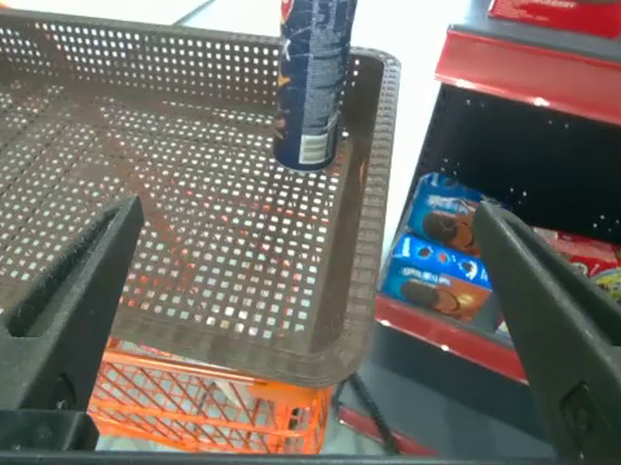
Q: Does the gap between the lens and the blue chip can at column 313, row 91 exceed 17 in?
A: nope
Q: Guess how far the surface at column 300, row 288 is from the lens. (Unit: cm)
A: around 34.5 cm
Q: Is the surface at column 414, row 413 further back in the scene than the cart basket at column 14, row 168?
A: yep
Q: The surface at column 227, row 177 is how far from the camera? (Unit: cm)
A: around 41.9 cm
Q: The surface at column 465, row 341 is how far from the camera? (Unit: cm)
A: around 63.7 cm
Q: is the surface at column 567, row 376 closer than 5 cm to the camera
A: nope
